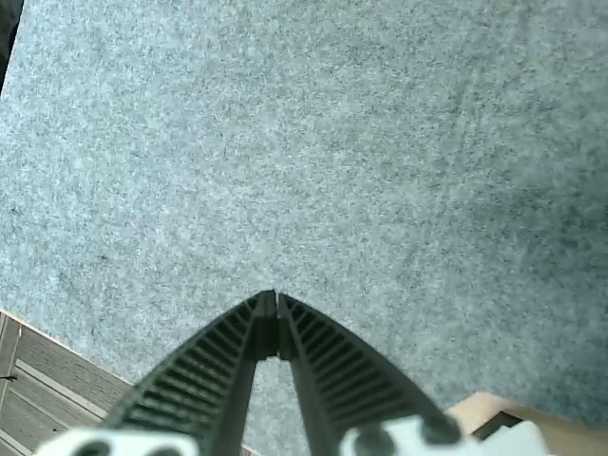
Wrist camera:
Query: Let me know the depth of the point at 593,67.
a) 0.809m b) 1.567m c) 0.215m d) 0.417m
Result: c
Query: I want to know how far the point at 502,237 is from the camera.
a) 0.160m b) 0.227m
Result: b
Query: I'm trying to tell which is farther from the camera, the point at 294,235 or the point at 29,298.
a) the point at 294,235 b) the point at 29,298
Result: b
